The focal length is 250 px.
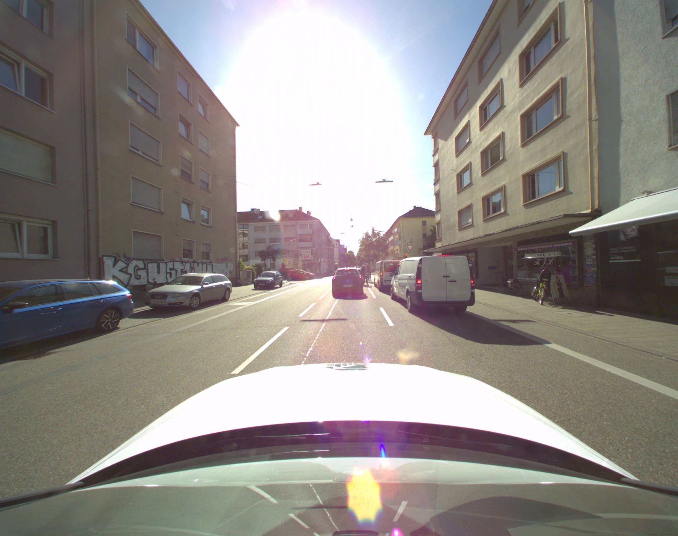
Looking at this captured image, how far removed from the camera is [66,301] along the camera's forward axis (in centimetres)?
606

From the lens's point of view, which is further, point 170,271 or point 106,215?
point 170,271

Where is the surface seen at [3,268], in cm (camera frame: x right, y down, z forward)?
(-1087, 5, 811)

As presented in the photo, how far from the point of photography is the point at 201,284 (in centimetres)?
1147

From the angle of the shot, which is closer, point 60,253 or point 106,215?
point 60,253

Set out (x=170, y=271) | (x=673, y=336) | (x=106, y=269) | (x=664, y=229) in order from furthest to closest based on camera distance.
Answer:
(x=170, y=271)
(x=106, y=269)
(x=664, y=229)
(x=673, y=336)

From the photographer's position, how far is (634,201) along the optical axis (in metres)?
6.70

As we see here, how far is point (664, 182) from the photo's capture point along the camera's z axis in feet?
21.1

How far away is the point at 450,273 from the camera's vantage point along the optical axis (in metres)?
7.73

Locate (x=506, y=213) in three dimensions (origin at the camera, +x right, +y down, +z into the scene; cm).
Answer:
(845, -272, 1322)

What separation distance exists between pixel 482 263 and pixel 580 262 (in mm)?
7097

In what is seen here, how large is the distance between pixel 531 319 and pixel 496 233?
637 cm

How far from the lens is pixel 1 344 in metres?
4.88

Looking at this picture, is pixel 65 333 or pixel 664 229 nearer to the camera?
pixel 65 333

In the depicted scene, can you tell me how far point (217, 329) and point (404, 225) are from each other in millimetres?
52916

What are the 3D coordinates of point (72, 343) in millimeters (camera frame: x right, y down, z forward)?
(-6459, 1813, 6046)

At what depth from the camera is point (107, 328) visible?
7015 millimetres

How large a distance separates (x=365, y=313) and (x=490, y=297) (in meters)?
6.82

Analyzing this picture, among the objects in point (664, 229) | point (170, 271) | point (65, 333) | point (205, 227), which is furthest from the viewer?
point (205, 227)

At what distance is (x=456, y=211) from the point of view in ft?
63.9

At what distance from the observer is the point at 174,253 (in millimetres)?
15850

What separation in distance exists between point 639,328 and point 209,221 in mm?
22990

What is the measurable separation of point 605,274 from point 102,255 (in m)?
19.3
